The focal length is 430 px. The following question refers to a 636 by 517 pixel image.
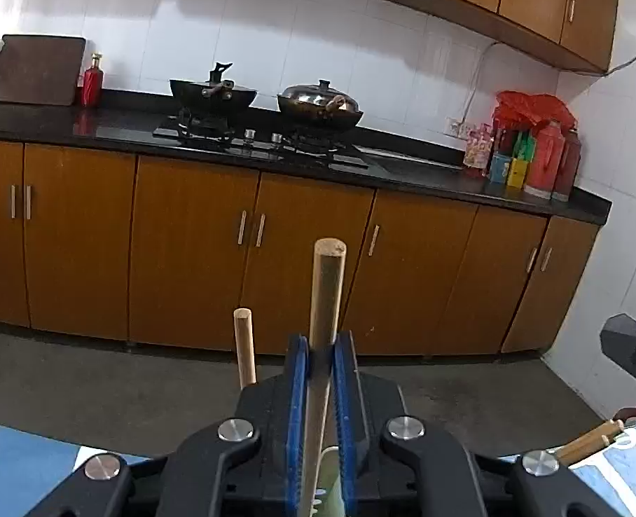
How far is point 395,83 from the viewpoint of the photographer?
180.8 centimetres

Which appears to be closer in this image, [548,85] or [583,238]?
[583,238]

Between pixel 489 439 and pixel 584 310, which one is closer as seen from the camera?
pixel 489 439

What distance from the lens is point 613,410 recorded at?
1507 millimetres

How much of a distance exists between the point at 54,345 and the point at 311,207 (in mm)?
1050

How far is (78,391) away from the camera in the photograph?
1.182 m

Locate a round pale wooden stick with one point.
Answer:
[326,300]

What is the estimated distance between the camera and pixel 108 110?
4.923 ft

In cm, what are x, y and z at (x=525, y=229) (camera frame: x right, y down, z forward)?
(83.3, -10.9, 159.1)

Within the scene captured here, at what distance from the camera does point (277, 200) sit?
1.317m

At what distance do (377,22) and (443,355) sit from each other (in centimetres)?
151.3

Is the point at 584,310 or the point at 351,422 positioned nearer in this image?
the point at 351,422

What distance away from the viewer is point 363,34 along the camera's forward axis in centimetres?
169.0

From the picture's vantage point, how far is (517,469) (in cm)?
6.5

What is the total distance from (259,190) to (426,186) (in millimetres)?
561

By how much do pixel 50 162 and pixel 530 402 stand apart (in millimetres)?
2017

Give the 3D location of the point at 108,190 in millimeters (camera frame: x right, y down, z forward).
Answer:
(-627, -199, 1177)

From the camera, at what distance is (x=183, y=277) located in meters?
1.352
